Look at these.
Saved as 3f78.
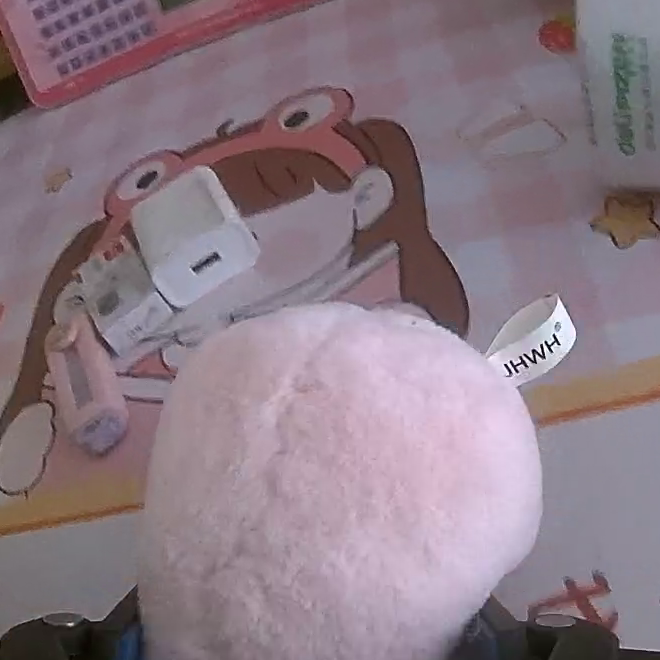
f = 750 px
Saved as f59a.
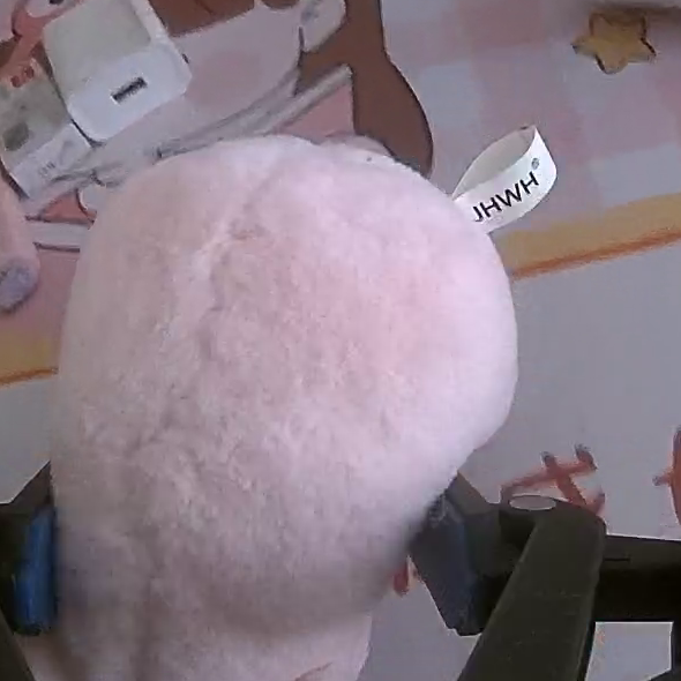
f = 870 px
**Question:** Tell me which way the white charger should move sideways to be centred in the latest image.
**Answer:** Right.

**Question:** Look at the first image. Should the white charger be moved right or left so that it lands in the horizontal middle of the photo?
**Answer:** Right.

